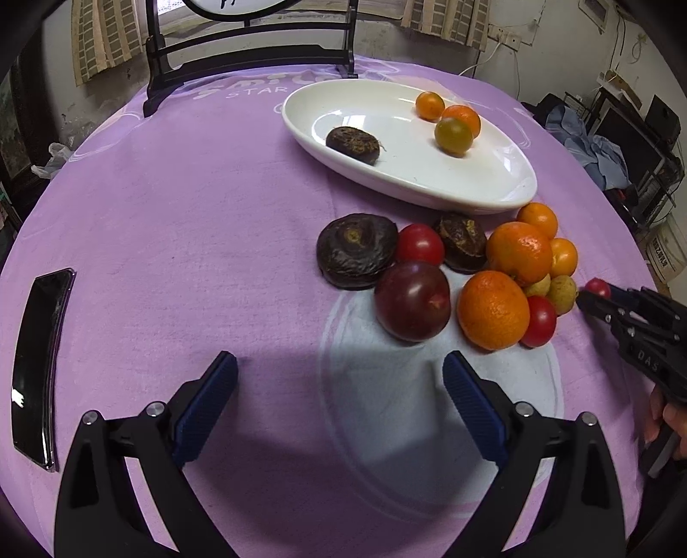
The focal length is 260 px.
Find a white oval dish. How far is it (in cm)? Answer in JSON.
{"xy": [494, 179], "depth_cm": 21.7}
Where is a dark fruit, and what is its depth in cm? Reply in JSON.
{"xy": [411, 293], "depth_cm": 11.0}
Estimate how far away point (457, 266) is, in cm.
15.3
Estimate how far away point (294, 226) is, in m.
0.165
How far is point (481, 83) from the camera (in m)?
0.435
